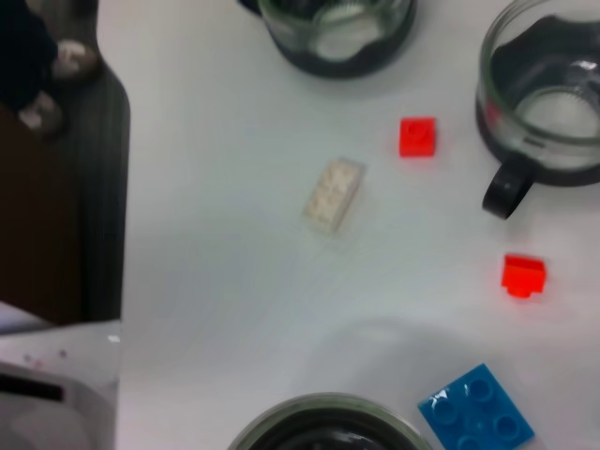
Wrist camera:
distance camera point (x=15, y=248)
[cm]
Depth: 91.0 centimeters.
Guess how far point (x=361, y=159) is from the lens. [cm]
About 28.4 centimeters.
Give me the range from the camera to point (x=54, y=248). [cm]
Roughly 104.0 centimeters from the viewpoint.
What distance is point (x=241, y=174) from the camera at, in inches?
The camera is 11.6 inches from point (x=241, y=174).
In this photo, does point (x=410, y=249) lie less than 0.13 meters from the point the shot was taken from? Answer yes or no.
no
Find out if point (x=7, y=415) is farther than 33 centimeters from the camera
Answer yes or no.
yes
